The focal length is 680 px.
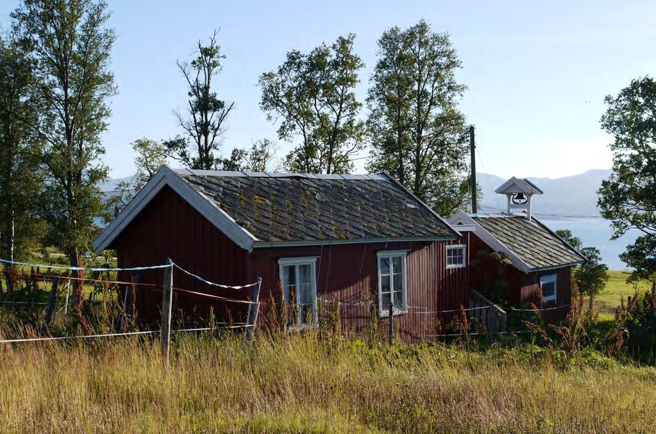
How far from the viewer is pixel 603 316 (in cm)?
3011

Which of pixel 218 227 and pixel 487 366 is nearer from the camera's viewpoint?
pixel 487 366

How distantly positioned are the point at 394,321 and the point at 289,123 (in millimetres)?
20835

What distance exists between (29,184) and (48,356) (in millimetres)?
23387

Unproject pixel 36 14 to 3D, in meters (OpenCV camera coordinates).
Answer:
(-12.44, -8.66, 29.08)

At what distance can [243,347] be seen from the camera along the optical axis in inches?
386

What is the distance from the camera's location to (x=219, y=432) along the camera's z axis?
6.60 m

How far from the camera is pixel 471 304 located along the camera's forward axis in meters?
21.7

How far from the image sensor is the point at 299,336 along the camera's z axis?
1010 centimetres

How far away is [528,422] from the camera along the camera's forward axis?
7.00m

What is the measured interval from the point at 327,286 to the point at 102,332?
21.6 feet

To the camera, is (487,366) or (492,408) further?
(487,366)

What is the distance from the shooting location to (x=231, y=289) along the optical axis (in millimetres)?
14477

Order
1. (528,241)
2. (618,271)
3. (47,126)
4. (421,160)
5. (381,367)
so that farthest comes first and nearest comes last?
(618,271)
(421,160)
(47,126)
(528,241)
(381,367)

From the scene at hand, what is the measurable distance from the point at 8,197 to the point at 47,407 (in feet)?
82.8

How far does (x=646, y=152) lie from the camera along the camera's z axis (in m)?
29.9

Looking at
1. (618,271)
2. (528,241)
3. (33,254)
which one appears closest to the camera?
(528,241)

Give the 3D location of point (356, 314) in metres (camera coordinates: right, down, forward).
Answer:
(0.68, 2.36, 16.48)

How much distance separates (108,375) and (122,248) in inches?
374

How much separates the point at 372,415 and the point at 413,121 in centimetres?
3113

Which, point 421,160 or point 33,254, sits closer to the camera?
point 421,160

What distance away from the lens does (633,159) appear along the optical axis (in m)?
30.3

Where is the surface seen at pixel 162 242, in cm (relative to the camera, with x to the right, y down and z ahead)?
(-383, 59, 1577)
